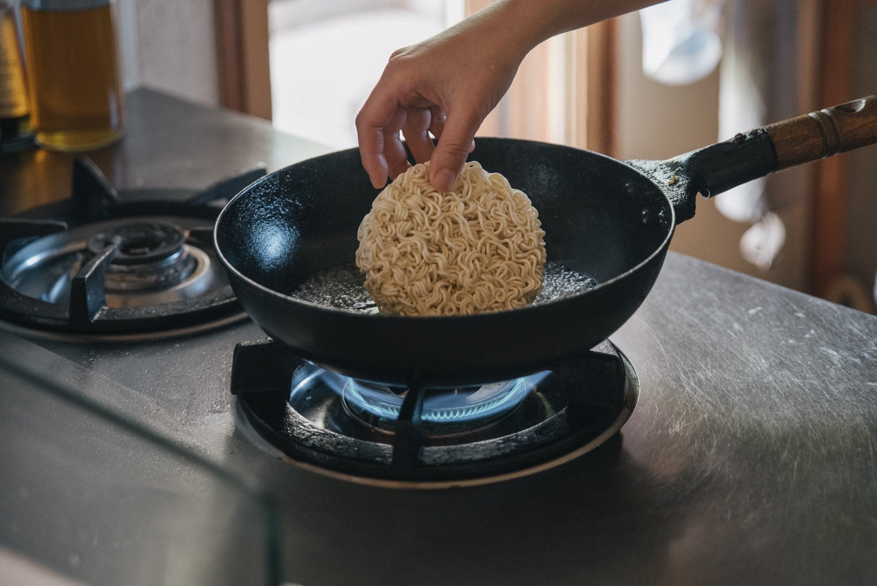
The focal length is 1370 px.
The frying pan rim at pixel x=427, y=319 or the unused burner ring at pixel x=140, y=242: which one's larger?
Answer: the frying pan rim
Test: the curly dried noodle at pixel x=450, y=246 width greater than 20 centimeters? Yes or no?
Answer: no
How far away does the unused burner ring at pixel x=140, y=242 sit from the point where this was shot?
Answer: 97.8 centimeters
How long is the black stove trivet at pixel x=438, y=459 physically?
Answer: 20.9 centimeters
